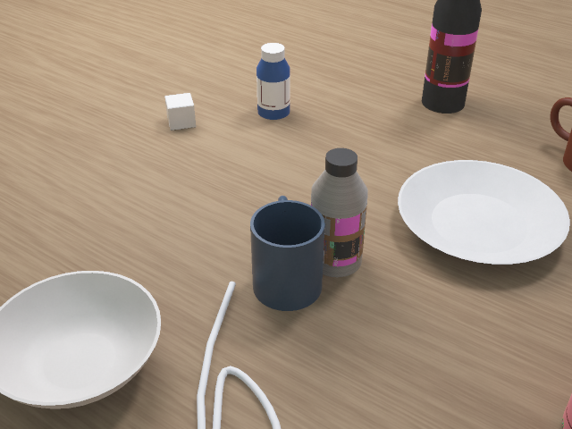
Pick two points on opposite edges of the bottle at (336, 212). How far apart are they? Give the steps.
Real span ≈ 4.5 cm
Endpoints: (320, 212), (365, 212)
Apparent span = 365 - 320 = 45 px
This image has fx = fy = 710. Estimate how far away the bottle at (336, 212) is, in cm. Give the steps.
Depth = focal length × real span / apparent span = 710 × 4.5 / 45 = 71.0 cm
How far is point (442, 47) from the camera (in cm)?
91.7
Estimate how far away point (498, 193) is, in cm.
81.9
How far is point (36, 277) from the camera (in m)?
0.72
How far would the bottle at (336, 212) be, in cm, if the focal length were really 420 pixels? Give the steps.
Depth = focal length × real span / apparent span = 420 × 4.5 / 45 = 42.0 cm
